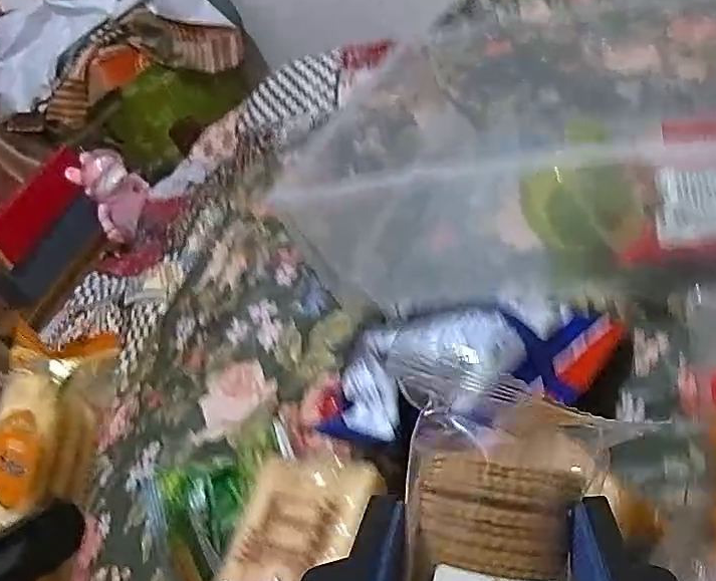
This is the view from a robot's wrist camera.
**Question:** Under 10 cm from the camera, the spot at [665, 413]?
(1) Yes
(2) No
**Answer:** (2)

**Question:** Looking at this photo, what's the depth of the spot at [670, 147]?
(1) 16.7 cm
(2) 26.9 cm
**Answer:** (1)

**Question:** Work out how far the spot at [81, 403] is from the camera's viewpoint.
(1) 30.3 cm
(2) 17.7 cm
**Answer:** (2)

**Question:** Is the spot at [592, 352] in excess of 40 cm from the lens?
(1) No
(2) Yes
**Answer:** (1)

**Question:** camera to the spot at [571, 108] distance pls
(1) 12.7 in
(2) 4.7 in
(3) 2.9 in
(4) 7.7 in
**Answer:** (1)

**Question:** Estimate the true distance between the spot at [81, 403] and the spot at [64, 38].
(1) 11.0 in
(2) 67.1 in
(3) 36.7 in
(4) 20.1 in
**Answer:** (2)

